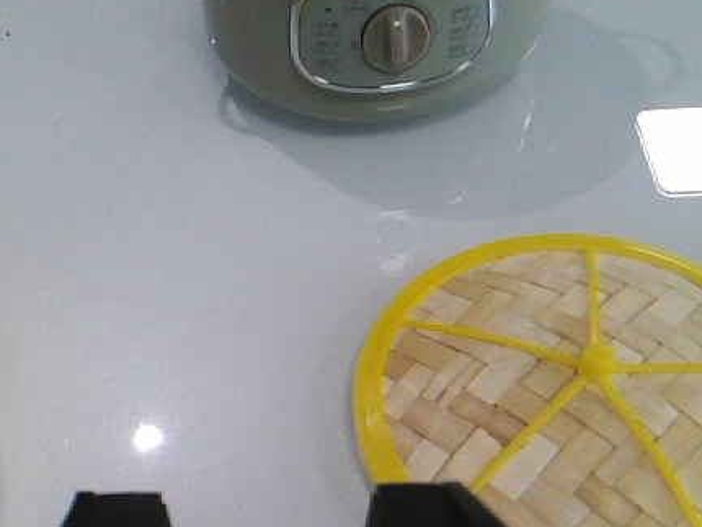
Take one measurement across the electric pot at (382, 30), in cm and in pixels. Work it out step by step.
Real span ~ 21.9 cm
Edges: (209, 38), (537, 38)
Apparent span = 537 - 209 = 328 px
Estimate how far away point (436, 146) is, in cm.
54.3
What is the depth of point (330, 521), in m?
0.389
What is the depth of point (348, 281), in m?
0.480
